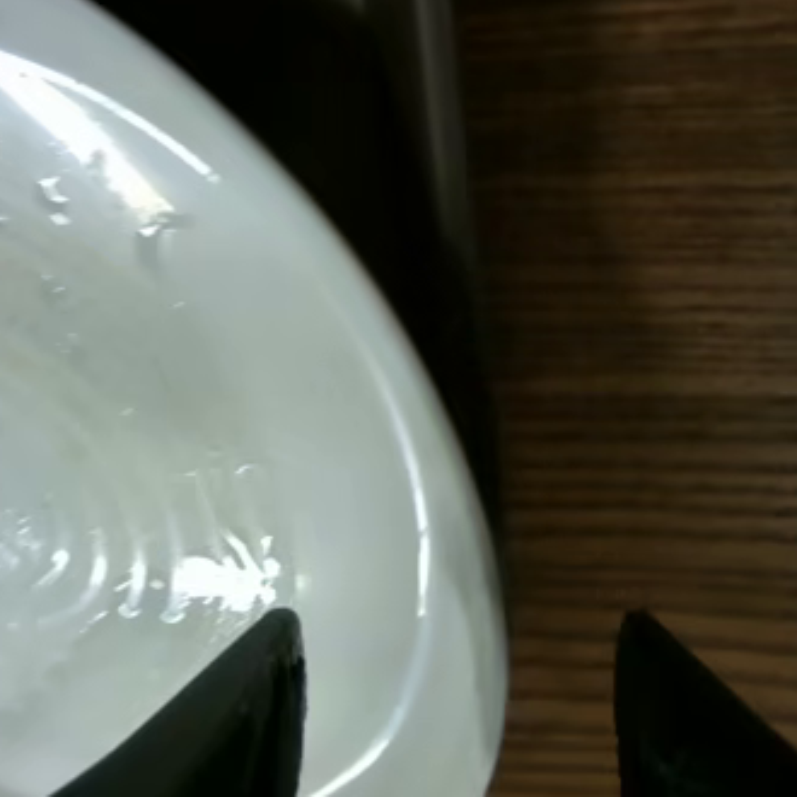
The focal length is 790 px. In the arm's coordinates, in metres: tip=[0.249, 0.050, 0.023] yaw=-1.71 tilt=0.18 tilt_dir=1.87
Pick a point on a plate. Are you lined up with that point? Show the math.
Plate: pixel (97, 443)
Where the gripper would land: (488, 505)
Gap right in the image ~ -0.063 m
Gap up in the image ~ 0.004 m
Image right, in the arm's axes = (cos(yaw), sin(yaw)) = (cos(-1.71), sin(-1.71)) = (-0.139, -0.990)
Image up, in the arm's axes = (-sin(yaw), cos(yaw)) = (0.990, -0.139)
Move = gap right * image right + gap up * image up = -0.063 * (-0.139, -0.990) + 0.004 * (0.990, -0.139) = (0.013, 0.062) m
New position = tip + move = (0.249, 0.050) + (0.013, 0.062) = (0.262, 0.112) m
Length of the move = sqrt(0.013**2 + 0.062**2) = 0.063 m
Lined up (within 0.02 m)? 0.063 >= 0.02, so no
